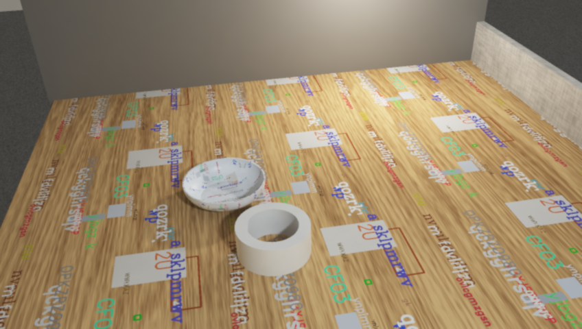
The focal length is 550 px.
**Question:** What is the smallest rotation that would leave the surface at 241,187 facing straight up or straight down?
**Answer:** 1 degree

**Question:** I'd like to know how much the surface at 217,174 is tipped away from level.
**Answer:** 39 degrees

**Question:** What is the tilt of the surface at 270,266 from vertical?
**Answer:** 0 degrees

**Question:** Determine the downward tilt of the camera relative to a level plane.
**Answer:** 32 degrees

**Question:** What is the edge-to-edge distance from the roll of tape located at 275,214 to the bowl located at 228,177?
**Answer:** 0.040 metres

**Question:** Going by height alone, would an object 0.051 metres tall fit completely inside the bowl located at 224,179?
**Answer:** No

